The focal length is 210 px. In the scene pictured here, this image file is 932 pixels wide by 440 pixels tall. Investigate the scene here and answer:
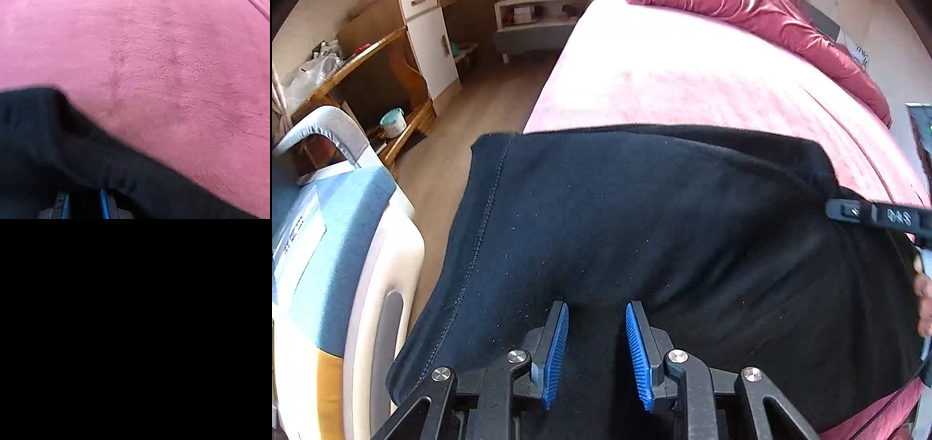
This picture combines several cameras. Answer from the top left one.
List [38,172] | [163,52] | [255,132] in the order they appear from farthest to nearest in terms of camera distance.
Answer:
[163,52] > [255,132] > [38,172]

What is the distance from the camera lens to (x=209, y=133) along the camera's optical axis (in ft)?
0.492

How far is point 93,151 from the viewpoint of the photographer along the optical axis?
115 mm

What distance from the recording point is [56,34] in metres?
0.210

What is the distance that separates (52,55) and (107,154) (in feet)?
0.422

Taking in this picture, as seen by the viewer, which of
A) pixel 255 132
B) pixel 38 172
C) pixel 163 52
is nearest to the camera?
pixel 38 172

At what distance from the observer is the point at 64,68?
18.1cm

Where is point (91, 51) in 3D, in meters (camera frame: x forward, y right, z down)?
(0.192, -0.040, -0.057)

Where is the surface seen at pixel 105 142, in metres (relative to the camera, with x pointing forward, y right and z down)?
(0.123, -0.018, 0.020)

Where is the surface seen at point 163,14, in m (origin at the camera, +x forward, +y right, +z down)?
(0.226, 0.040, -0.112)

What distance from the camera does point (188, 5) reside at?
0.241m

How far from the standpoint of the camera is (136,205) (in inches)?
3.99

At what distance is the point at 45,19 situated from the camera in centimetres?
23.1

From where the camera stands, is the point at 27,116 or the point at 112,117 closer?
the point at 27,116

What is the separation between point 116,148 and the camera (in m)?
0.121

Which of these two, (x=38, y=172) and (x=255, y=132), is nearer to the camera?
(x=38, y=172)

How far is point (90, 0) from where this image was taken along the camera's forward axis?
24.9 centimetres

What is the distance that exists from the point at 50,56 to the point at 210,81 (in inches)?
6.11

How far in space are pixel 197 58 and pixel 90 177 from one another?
0.482ft

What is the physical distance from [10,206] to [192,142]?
0.135 meters

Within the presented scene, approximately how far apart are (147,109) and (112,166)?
61 millimetres

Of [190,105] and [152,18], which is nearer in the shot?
[190,105]

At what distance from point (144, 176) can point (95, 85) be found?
0.301 feet
